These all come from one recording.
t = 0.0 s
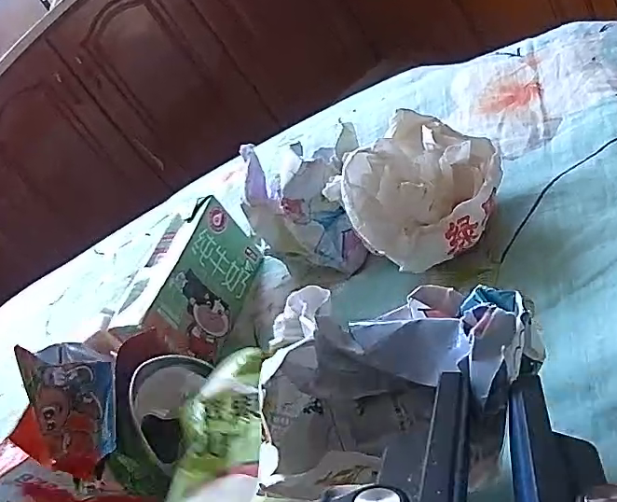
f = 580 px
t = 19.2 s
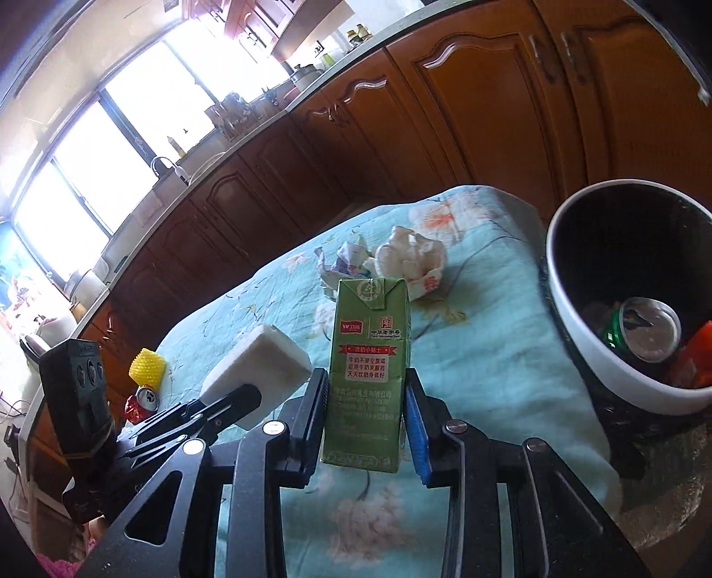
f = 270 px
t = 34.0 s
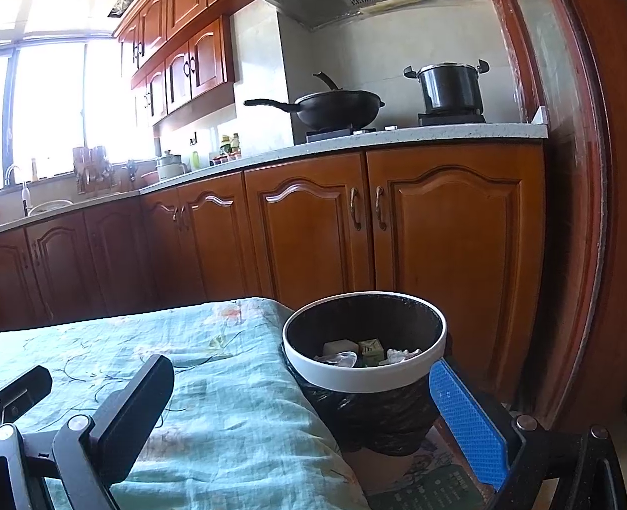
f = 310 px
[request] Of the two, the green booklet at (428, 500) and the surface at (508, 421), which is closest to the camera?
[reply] surface at (508, 421)
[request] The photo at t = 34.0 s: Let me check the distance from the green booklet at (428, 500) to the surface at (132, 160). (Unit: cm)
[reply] 212.7
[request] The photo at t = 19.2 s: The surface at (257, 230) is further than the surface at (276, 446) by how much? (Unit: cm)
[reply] 124.9
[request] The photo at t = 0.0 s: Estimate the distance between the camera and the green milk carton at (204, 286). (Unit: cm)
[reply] 27.0
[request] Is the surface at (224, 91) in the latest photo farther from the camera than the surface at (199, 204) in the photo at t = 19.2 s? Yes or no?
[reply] yes
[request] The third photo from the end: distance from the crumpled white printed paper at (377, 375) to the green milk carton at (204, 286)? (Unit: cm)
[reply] 15.8
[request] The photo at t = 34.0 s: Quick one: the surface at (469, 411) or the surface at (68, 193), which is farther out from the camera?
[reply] surface at (68, 193)
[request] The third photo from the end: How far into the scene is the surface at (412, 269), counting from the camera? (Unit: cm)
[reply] 20.1
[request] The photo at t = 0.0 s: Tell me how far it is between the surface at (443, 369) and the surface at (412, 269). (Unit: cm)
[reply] 8.5
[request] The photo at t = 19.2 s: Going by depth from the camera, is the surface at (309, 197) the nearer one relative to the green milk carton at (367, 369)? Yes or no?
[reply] no
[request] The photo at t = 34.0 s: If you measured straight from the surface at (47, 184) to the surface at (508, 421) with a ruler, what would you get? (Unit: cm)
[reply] 210.4
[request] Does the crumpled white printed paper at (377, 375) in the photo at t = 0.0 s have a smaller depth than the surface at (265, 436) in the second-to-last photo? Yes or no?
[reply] no
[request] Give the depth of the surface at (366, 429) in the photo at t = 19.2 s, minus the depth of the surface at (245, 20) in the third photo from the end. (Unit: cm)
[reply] -126.2
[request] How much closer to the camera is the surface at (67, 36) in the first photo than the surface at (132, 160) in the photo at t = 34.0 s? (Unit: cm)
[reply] 43.0
